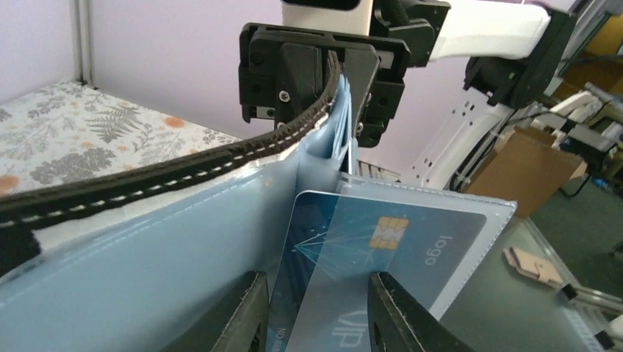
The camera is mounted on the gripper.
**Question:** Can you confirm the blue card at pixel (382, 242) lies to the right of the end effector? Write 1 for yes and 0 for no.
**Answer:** 1

